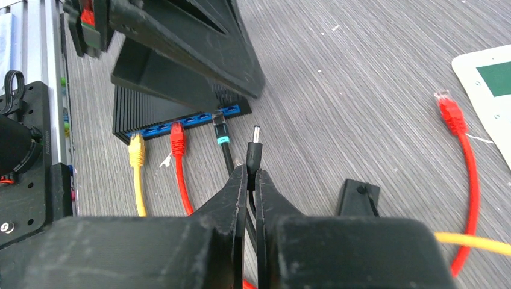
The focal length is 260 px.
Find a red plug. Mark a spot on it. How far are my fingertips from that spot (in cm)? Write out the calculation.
Where the fingertips would meet: at (251, 174), depth: about 14.9 cm
Red plug: at (178, 136), depth: about 25.6 cm
Ahead = object depth - fingertip depth = 25.6 - 14.9 = 10.7 cm
Right of the fingertips: about -7.4 cm
Down from the fingertips: about -2.5 cm
Straight-line distance = sqrt(ahead^2 + right^2 + down^2) = sqrt(10.7^2 + (-7.4)^2 + (-2.5)^2) = 13.2 cm
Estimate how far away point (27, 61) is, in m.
0.368
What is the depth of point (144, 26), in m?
0.104
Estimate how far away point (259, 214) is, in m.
0.083
